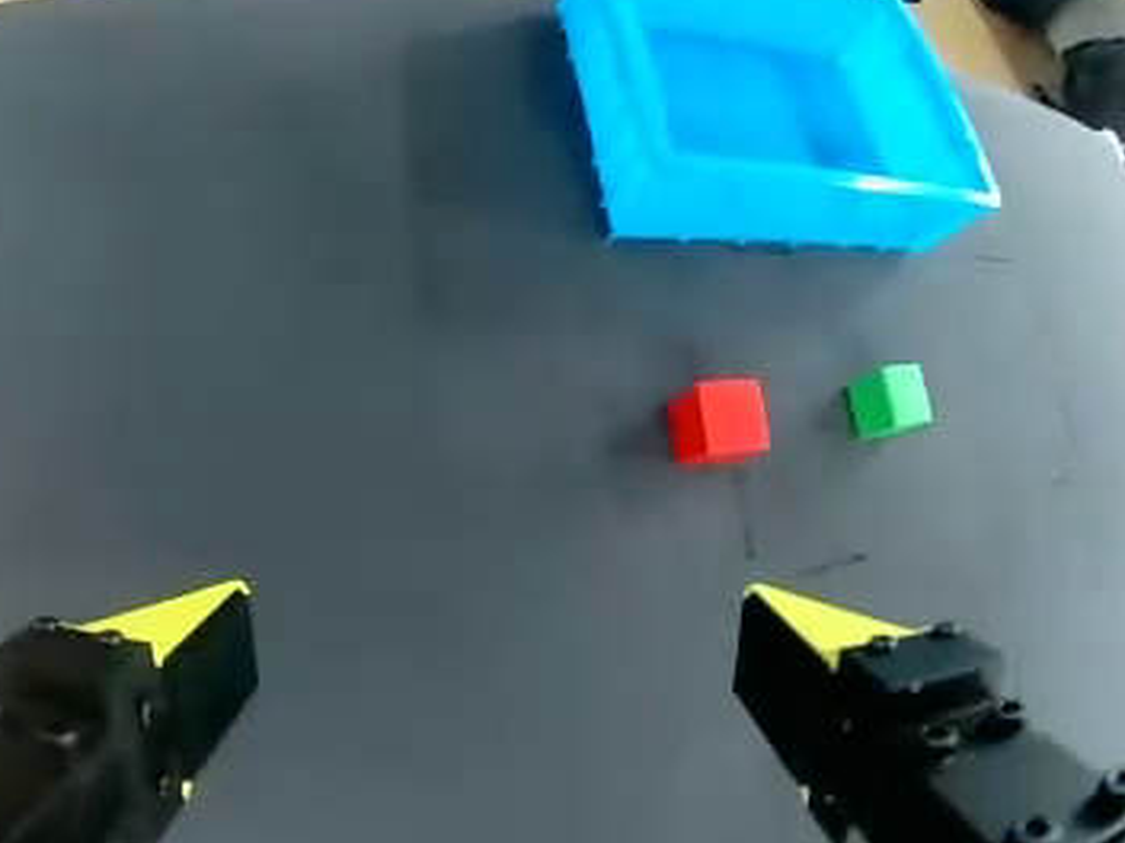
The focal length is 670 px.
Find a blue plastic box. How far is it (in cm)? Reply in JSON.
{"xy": [771, 103], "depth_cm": 36.1}
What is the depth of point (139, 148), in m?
0.283
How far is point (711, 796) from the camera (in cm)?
23.1
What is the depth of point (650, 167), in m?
0.254
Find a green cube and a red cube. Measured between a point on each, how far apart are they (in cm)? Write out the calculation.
Green cube: at (886, 400), depth ~ 28.1 cm
Red cube: at (714, 416), depth ~ 26.0 cm
Offset in the image plane ~ 9.8 cm
Depth offset = 28.1 - 26.0 = 2.1 cm
Total distance = sqrt(offset in the image plane**2 + depth offset**2) = sqrt(9.8**2 + 2.1**2) = 10.0 cm
